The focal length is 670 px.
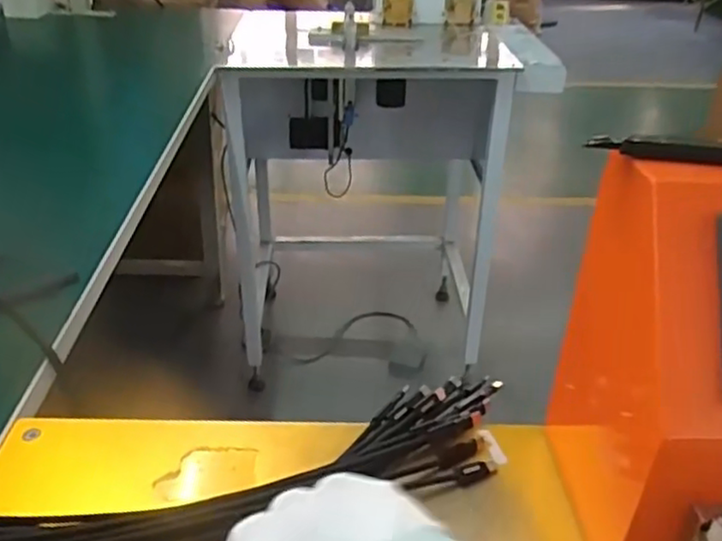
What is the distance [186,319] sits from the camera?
1.646 meters

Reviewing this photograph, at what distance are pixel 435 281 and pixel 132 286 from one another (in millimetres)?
778

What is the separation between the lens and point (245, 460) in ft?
1.334

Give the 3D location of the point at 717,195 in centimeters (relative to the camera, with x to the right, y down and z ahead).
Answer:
(15.7, -3.3, 29.5)

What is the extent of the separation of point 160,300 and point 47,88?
53.7 centimetres

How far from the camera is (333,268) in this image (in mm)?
1783

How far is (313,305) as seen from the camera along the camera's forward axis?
1.790m

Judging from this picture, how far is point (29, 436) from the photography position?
16.30 inches

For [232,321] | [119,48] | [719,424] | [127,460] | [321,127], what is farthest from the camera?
[232,321]

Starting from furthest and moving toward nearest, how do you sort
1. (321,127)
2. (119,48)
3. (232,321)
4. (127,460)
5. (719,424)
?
(232,321)
(119,48)
(321,127)
(127,460)
(719,424)

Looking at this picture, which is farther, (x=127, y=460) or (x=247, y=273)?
(x=247, y=273)

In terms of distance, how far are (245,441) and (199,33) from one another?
1.419 meters

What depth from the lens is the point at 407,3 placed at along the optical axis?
1.357 meters

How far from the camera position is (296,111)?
1.419 m

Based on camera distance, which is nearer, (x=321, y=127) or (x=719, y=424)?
(x=719, y=424)

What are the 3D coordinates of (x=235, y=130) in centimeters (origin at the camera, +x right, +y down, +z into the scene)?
(-22.6, -25.3, 121.6)

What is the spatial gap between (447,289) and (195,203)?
69.5cm

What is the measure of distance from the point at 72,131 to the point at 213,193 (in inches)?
13.29

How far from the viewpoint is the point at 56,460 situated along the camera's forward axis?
15.73 inches

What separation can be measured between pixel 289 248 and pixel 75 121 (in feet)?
1.952

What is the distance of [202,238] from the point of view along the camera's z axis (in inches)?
65.80

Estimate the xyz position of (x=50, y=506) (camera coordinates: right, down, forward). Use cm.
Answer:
(-17.1, 13.0, 37.2)

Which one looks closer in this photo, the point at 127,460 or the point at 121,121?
the point at 127,460
